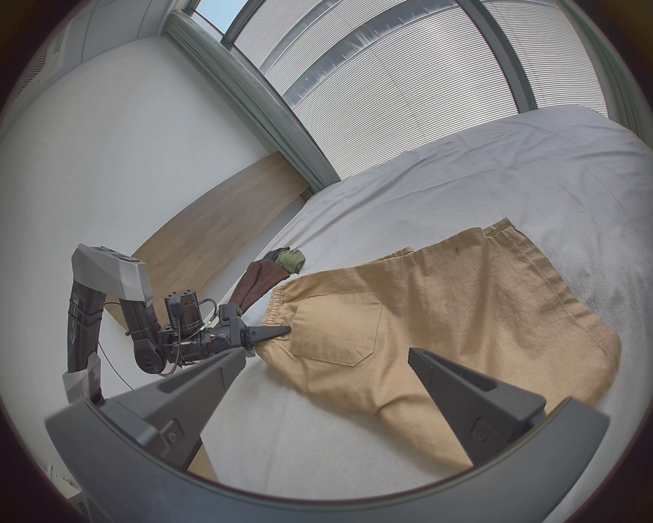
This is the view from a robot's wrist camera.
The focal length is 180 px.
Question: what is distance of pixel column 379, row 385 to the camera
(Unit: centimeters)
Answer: I'd estimate 14.1 cm.

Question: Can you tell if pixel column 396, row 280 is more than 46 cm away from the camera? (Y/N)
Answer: N.

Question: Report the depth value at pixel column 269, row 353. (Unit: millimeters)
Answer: Estimated at 272 mm.

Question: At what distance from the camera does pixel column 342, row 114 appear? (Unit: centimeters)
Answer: Roughly 96.4 cm.

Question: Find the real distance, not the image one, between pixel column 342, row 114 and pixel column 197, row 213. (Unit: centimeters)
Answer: Straight line: 109.1 cm.

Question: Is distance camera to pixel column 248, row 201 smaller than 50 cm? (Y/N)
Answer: N.

